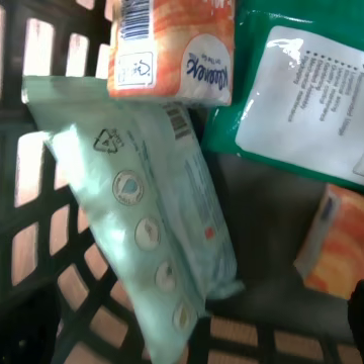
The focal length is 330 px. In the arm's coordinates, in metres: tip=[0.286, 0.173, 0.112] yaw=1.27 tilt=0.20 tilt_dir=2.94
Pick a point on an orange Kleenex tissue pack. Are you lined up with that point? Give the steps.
Orange Kleenex tissue pack: pixel (169, 51)
Where the gripper would land: (202, 221)
Gap right in the picture ≈ -0.012 m
Gap up in the picture ≈ 0.072 m
Picture right, in the arm's axes = (cos(yaw), sin(yaw)) = (cos(1.27), sin(1.27)) = (0.296, 0.955)
Picture up, in the arm's axes = (-sin(yaw), cos(yaw)) = (-0.955, 0.296)
Move = gap right * picture right + gap up * picture up = -0.012 * (0.296, 0.955) + 0.072 * (-0.955, 0.296) = (-0.072, 0.010) m
Goal = tip + move = (0.286, 0.173) + (-0.072, 0.010) = (0.214, 0.183) m
Distance to move = sqrt((-0.072)^2 + 0.010^2) = 0.073 m
Lined up (within 0.02 m)? 0.073 >= 0.02, so no
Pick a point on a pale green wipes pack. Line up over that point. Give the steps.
Pale green wipes pack: pixel (148, 233)
Where the gripper would land: (202, 221)
Gap right in the picture ≈ -0.019 m
Gap up in the picture ≈ 0.005 m, ignoring height (the point only appears below the landing spot because of the viewpoint)
Picture right, in the arm's axes = (cos(yaw), sin(yaw)) = (cos(1.27), sin(1.27)) = (0.296, 0.955)
Picture up, in the arm's axes = (-sin(yaw), cos(yaw)) = (-0.955, 0.296)
Move = gap right * picture right + gap up * picture up = -0.019 * (0.296, 0.955) + 0.005 * (-0.955, 0.296) = (-0.010, -0.017) m
Goal = tip + move = (0.286, 0.173) + (-0.010, -0.017) = (0.276, 0.156) m
Distance to move = sqrt((-0.010)^2 + (-0.017)^2) = 0.01972 m
Already lined up (within 0.02 m)? 0.01972 < 0.02, so yes
